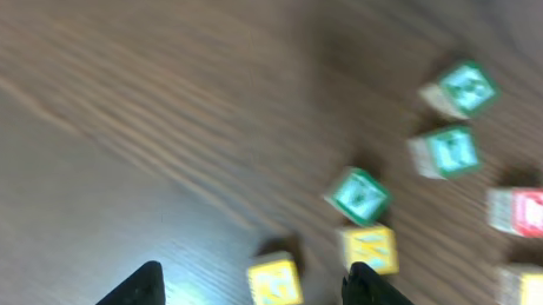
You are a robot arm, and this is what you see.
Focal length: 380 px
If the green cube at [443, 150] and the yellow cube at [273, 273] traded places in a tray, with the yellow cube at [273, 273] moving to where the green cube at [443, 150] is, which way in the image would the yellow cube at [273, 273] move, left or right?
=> Right.
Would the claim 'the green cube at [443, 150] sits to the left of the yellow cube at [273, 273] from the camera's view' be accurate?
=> No.
